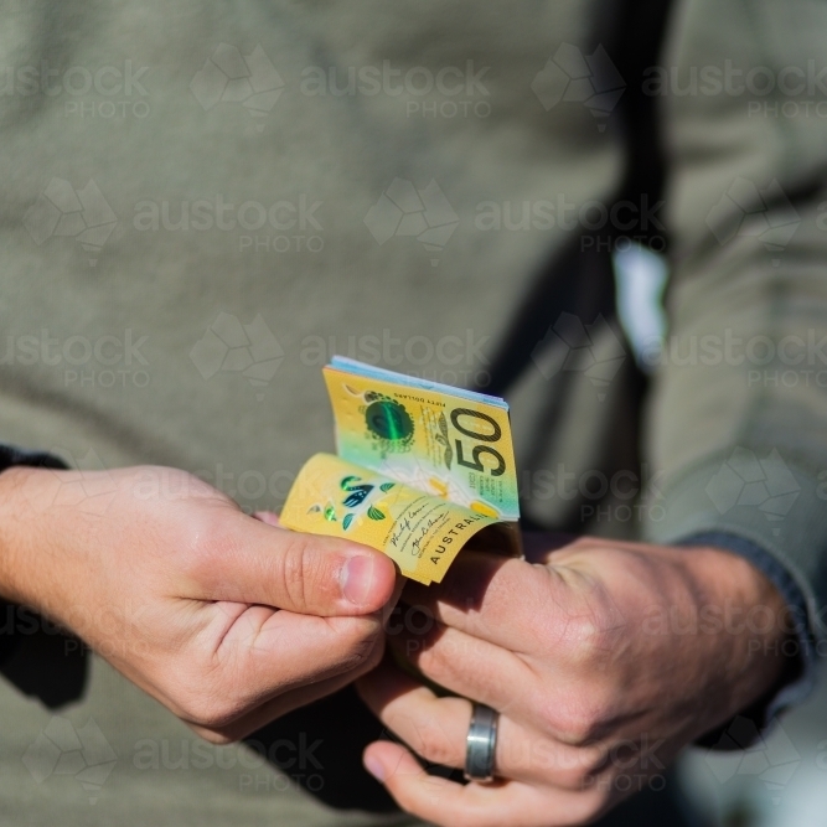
distance between the banknote at (411, 471) and the silver ring at (481, 744):
0.088 meters.
the yellow banknote at (391, 518) camera depth:
0.402 meters.
the silver ring camera depth:
0.441 meters.
farther object (the banknote at (411, 471) | the surface at (740, 326)):
The surface at (740, 326).
